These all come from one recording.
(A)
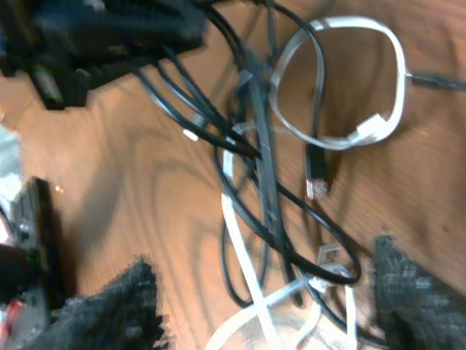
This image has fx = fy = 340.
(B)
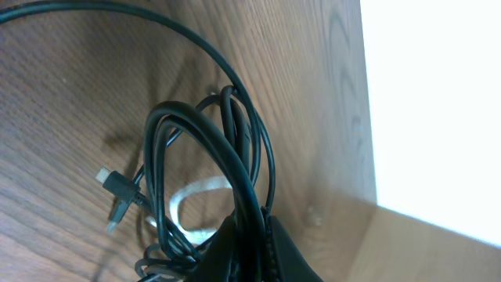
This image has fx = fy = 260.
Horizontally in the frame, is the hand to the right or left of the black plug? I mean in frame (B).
Right

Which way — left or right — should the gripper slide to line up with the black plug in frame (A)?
Right

